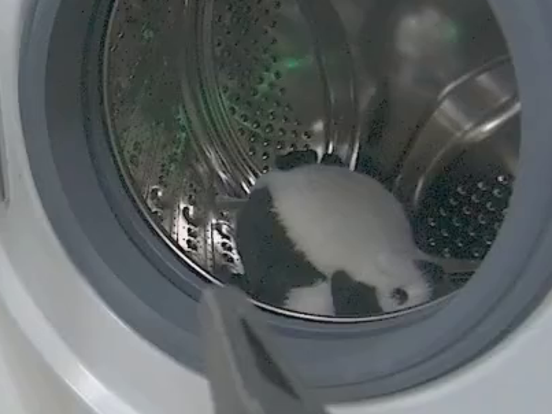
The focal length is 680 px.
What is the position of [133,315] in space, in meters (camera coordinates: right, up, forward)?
(-0.101, -0.080, 0.487)

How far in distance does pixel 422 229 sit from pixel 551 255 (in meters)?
0.34

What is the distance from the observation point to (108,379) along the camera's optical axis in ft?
1.68

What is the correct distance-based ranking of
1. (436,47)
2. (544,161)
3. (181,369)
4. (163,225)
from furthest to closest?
(436,47) > (163,225) > (181,369) > (544,161)

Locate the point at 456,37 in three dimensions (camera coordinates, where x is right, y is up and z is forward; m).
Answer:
(0.158, 0.155, 0.718)

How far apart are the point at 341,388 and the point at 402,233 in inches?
10.05

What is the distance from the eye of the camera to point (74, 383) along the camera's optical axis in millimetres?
515

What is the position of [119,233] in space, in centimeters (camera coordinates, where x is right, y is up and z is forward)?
(-11.8, -2.0, 51.7)

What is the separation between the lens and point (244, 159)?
0.74m

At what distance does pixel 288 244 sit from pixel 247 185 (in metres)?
0.11

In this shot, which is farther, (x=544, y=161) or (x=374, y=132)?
(x=374, y=132)

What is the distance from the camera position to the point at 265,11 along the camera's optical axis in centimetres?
76.2

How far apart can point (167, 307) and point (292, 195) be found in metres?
0.19

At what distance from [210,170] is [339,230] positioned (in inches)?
5.98

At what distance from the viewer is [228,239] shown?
26.64 inches

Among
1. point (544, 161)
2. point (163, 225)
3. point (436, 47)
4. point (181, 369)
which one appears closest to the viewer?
point (544, 161)

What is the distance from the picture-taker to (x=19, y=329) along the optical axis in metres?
0.52

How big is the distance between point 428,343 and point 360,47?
43.0cm

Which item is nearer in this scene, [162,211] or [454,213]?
[162,211]

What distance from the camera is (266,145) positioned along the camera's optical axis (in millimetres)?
768

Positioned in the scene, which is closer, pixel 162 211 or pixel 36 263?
pixel 36 263

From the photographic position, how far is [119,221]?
524 millimetres

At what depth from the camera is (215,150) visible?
730 mm
